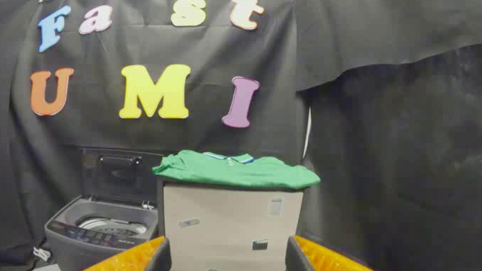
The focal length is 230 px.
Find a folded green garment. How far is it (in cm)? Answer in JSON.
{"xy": [238, 170], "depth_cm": 60.6}
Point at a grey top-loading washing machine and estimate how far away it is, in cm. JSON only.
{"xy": [102, 237], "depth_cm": 55.3}
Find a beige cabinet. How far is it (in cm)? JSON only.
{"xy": [228, 261], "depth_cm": 57.0}
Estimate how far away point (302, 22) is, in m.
1.04
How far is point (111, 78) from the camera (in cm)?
101.7
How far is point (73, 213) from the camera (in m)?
0.68
